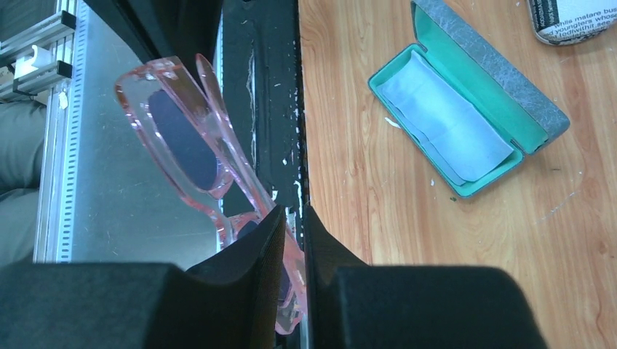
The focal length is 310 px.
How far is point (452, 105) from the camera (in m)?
0.306
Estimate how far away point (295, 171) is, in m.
0.387
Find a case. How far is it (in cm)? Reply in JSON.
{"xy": [527, 120], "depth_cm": 22.6}
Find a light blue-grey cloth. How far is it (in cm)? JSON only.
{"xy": [438, 115], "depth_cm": 31.4}
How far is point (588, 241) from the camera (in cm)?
26.0
